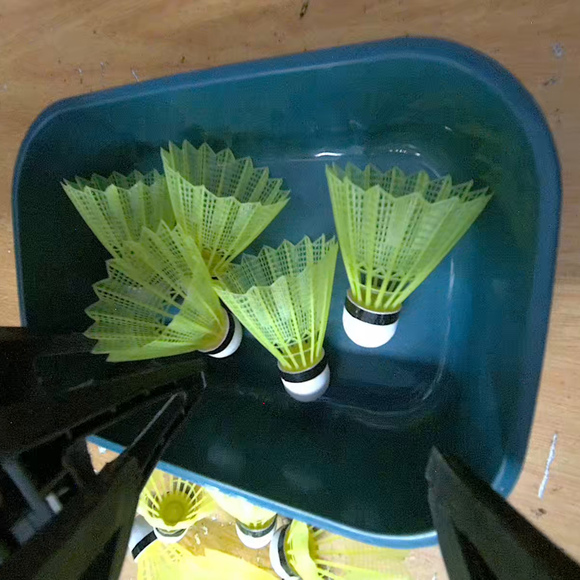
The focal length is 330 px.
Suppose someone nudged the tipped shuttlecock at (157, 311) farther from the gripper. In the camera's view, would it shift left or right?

left

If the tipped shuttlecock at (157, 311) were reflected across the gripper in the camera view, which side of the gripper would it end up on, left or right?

right

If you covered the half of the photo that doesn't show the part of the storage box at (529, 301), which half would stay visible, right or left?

right

